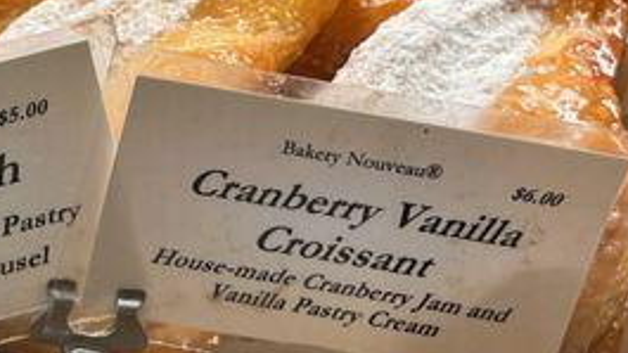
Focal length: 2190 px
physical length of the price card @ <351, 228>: 3.4 inches.
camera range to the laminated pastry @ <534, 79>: 17.3 inches.
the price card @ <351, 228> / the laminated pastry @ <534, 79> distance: 2.9 inches.
